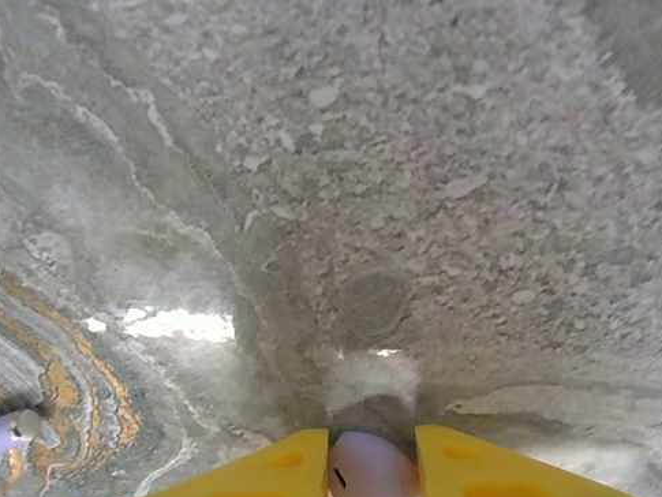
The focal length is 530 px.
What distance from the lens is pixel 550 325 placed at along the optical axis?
0.269 ft

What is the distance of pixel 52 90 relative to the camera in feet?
0.24

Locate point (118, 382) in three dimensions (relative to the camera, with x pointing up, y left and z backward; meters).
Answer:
(-0.023, 0.037, -0.094)

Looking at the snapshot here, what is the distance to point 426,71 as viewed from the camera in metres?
0.07

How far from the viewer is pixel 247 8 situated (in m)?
0.07

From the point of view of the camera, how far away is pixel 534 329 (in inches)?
3.26

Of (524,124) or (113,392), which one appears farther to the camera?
(113,392)

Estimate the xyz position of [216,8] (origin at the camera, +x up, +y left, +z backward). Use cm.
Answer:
(3.0, 1.4, -6.8)

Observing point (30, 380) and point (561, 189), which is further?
point (30, 380)

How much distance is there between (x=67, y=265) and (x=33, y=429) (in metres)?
0.03

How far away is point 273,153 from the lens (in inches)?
2.95

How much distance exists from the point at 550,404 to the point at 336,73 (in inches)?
2.54

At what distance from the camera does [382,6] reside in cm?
6.6

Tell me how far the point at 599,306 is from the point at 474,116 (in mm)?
36

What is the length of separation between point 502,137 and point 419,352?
0.04 metres

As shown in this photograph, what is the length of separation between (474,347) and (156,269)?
5.2 cm

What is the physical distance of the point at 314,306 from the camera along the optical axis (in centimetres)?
8.4

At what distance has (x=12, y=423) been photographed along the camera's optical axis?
94mm

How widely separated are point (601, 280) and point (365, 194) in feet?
0.13

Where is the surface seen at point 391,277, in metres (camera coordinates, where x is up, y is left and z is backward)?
(-0.004, -0.009, -0.081)

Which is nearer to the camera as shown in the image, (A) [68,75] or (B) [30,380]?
(A) [68,75]
